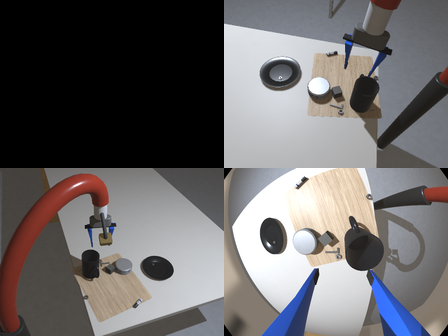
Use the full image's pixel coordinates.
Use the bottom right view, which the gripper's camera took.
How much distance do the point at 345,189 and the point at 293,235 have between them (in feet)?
0.77

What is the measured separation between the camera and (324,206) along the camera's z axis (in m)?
0.23

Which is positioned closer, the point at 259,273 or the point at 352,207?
the point at 352,207

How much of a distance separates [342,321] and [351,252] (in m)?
0.66

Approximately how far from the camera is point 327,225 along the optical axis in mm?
248

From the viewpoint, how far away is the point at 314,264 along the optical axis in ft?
1.02

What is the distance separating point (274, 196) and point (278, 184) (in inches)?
2.15

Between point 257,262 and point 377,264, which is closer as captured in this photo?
point 377,264

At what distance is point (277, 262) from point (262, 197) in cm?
32.3

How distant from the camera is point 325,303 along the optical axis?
420 mm

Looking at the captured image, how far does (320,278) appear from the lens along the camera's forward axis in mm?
337

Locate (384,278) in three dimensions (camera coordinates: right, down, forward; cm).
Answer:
(97.9, 52.7, 142.2)

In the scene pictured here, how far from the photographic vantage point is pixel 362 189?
7.60 inches

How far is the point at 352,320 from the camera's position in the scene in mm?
523

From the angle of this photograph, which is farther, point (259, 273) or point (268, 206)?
point (259, 273)

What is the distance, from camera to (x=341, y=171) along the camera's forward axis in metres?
0.17

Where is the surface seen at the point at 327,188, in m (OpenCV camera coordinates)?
(-0.027, -0.194, 0.201)

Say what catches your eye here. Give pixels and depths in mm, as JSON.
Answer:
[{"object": "battery", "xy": [300, 182], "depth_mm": 182}, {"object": "nut", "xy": [370, 195], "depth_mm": 194}, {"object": "cube", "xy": [325, 238], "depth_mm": 234}, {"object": "mug", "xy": [362, 247], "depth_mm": 265}, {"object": "can", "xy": [306, 241], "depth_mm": 238}, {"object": "plate", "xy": [271, 235], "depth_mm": 272}]
